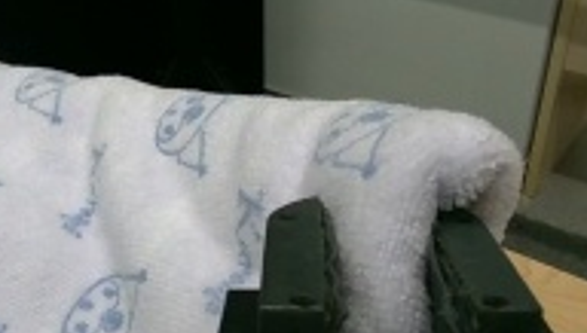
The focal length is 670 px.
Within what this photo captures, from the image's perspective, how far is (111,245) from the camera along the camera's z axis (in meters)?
0.13

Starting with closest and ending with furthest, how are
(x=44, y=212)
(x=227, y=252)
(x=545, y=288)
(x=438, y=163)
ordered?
(x=438, y=163) < (x=227, y=252) < (x=44, y=212) < (x=545, y=288)

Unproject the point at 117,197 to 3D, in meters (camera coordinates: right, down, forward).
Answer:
(-0.036, 0.006, 0.137)

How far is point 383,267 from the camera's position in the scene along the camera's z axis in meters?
0.09

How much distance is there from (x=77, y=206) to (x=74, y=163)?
0.01 meters

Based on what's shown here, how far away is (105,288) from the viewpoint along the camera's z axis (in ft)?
0.41

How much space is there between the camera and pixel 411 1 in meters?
1.41

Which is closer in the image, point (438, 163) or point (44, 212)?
point (438, 163)

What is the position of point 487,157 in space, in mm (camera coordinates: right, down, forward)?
(28, -1, 94)

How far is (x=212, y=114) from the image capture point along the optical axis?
0.14 m

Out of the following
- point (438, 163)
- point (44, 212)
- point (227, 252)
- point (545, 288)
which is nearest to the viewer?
point (438, 163)

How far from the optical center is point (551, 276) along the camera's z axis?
17.57 inches

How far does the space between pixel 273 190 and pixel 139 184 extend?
0.133 ft

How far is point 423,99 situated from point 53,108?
1.40m

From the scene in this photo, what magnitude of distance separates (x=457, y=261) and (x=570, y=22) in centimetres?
132.9

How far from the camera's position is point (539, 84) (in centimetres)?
135.1

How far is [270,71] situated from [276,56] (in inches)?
2.06

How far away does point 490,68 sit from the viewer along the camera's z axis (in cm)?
138.5

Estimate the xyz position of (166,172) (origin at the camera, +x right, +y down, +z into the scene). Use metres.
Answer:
(-0.025, 0.001, 0.135)

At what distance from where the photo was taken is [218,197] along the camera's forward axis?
120mm

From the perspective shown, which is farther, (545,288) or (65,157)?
(545,288)

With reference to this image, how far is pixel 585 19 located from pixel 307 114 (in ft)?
4.27
